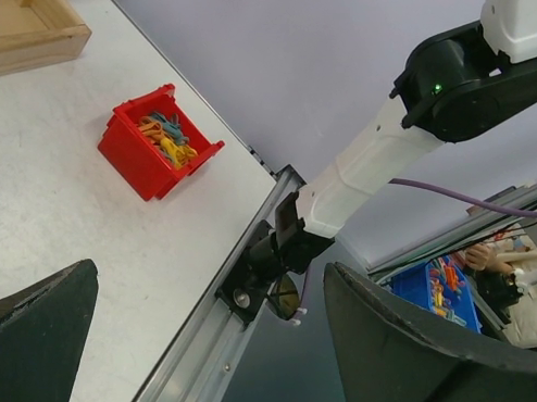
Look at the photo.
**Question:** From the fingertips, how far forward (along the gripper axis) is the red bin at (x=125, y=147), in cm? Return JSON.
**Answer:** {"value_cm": 33.8}

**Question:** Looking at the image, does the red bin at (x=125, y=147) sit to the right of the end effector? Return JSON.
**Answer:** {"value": false}

